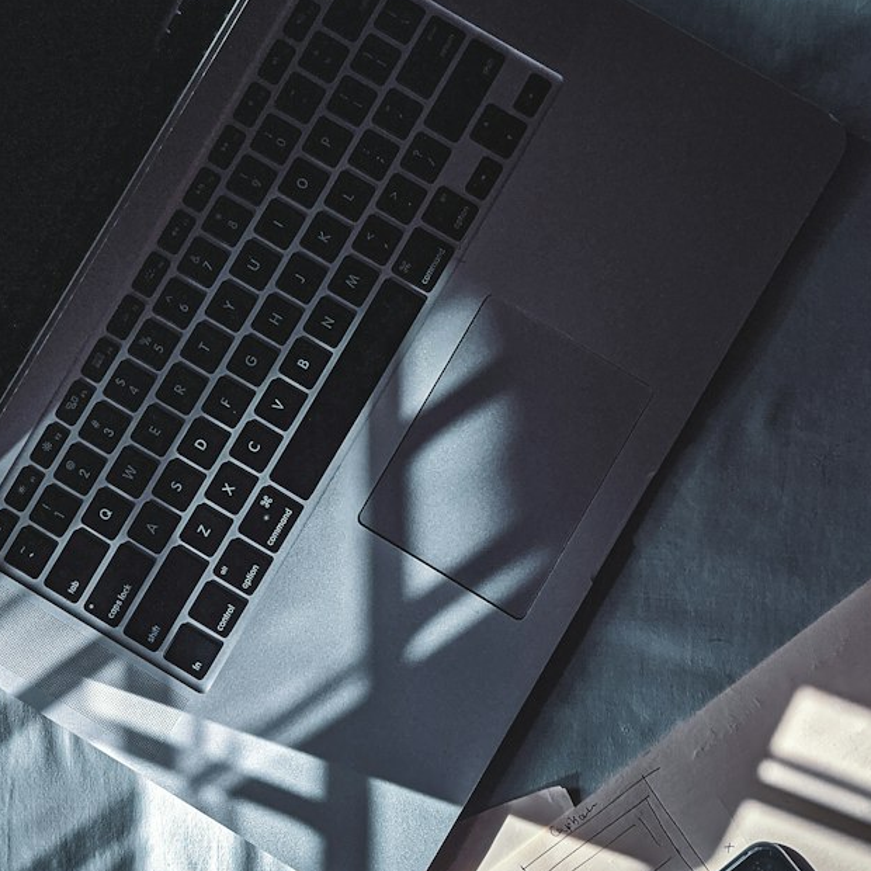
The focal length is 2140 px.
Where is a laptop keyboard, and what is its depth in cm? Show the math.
Pixel: (262, 318)
Edges: (87, 621), (447, 14)
Size in the image = √((447 - 87)² + (621 - 14)²) = 706 px
True size ≈ 27.2 cm
Depth = focal length × true size / size in the image = 2140 × 27.2 / 706 = 82.4 cm
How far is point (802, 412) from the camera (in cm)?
85.9
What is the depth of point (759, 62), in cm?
86.5
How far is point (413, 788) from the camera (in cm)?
82.6
